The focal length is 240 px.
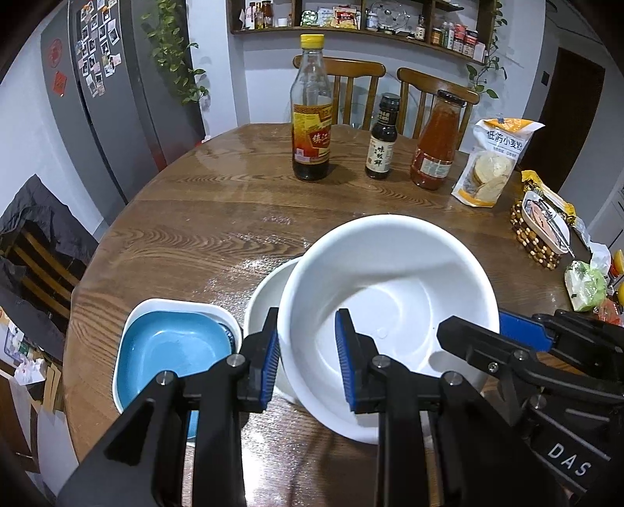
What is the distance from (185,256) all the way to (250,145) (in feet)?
1.02

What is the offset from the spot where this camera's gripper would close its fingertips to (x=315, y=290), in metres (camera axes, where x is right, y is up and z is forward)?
(0.002, 0.015, 0.003)

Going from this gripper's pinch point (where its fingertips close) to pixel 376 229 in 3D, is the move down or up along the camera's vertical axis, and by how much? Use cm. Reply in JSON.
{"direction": "up", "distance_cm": 4.9}

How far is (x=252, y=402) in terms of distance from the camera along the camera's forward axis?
6.5 centimetres

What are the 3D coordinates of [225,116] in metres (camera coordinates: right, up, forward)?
(-0.505, 0.800, 1.148)

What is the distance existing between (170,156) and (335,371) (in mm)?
1322

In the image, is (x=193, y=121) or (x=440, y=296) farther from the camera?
(x=193, y=121)

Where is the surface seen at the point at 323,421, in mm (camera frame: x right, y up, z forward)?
(5, -73, 86)

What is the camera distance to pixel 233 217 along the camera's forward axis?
0.34 m

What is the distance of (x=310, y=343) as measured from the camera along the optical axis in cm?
13.3

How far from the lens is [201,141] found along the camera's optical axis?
1.28 metres

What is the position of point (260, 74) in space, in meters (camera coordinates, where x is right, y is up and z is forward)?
(-0.301, 1.037, 1.065)

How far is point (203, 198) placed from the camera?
372 mm

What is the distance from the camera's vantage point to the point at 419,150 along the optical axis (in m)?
0.36

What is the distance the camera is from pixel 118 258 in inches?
11.44

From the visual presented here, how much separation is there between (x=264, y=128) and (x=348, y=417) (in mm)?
623

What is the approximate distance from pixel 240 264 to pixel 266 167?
0.22 m

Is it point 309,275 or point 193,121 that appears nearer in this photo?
point 309,275

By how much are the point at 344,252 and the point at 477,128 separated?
0.35 m

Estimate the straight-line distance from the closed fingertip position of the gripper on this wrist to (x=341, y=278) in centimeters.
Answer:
3.1

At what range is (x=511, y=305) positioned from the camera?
10.07 inches

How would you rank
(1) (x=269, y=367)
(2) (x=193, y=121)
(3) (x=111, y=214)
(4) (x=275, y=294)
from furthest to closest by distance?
(3) (x=111, y=214)
(2) (x=193, y=121)
(4) (x=275, y=294)
(1) (x=269, y=367)

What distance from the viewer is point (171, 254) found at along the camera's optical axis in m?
0.30

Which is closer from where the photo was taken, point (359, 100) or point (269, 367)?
point (269, 367)

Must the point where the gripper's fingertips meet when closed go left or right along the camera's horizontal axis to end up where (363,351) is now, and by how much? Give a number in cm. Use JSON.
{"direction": "right", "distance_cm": 2.0}

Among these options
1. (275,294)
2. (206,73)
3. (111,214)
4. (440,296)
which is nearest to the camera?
(440,296)

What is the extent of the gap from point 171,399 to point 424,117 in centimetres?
136.3
